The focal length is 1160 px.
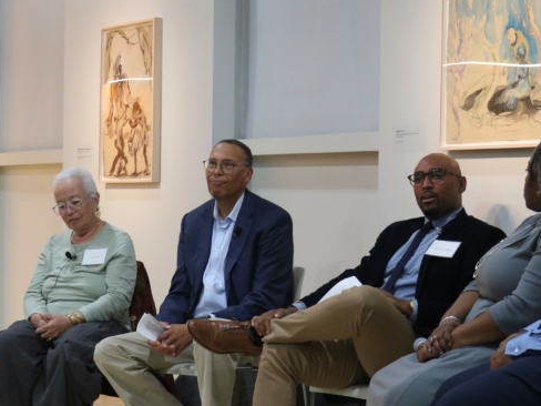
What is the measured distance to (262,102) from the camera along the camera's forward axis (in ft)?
20.9

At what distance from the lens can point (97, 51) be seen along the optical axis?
727cm

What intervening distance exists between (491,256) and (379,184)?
4.52 feet

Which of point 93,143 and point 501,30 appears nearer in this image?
point 501,30

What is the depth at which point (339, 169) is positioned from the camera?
5.83m

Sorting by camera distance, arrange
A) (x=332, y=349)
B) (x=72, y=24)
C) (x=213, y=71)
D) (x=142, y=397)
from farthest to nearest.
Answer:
1. (x=72, y=24)
2. (x=213, y=71)
3. (x=142, y=397)
4. (x=332, y=349)

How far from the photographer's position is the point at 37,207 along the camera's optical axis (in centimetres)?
827

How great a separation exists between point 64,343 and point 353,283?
1403 millimetres

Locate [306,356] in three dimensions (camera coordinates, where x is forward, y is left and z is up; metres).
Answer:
(4.30, -0.13, -0.57)

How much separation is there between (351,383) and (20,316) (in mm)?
4528

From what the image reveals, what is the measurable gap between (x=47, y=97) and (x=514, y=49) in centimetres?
432

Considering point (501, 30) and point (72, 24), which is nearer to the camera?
point (501, 30)

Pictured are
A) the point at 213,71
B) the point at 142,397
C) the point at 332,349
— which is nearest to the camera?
the point at 332,349

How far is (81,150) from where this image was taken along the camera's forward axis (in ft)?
24.2

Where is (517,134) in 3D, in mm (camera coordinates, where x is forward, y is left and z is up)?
(4745, -1007, 278)

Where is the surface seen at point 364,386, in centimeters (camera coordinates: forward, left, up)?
(437, -35, -69)

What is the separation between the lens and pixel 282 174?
6168 millimetres

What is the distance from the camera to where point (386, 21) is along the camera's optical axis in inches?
212

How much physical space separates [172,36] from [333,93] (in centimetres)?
117

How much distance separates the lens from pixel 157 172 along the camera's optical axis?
6.67 metres

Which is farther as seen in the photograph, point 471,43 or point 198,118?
point 198,118

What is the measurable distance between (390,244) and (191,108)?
1.96 meters

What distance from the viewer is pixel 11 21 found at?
861cm
